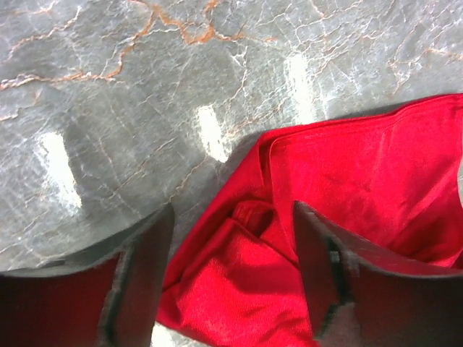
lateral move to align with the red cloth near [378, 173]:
Right: 10cm
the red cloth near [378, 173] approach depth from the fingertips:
5cm
